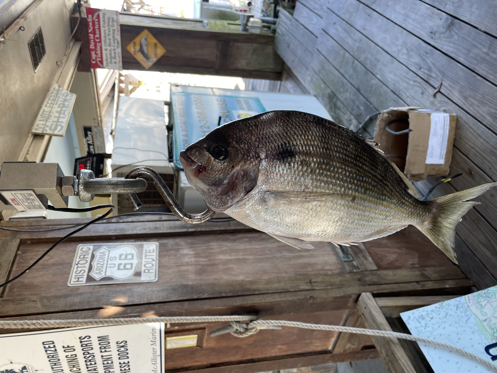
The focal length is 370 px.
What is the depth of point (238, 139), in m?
0.593
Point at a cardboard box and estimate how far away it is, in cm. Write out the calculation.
Location: (417, 141)
Endpoints: (378, 119), (451, 158)
Size in the image = √((451 − 378)² + (158 − 119)²) = 83 px
Actual size ≈ 30.0 cm
Depth = focal length × actual size ÷ size in the image = 370 × 30.0 ÷ 83 = 133.7 cm
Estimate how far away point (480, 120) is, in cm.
131.3
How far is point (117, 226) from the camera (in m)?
1.219
